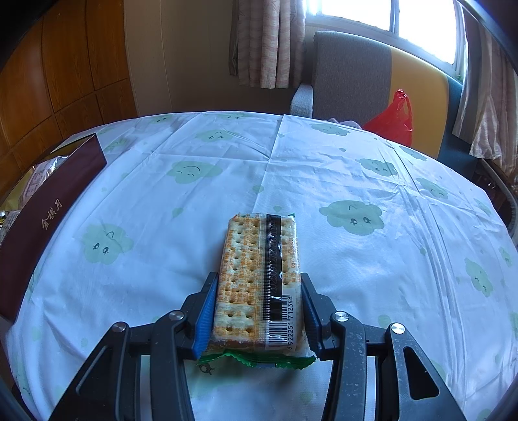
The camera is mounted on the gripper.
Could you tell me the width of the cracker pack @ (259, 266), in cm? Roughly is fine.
About 4 cm, judging by the image.

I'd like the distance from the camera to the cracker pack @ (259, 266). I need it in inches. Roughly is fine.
4 in or so.

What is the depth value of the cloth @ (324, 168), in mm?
I'd estimate 216 mm.

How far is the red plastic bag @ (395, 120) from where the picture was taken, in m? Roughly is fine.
The camera is 0.43 m from the red plastic bag @ (395, 120).

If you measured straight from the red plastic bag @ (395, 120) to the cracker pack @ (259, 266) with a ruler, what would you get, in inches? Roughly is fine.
Straight line: 25 in.

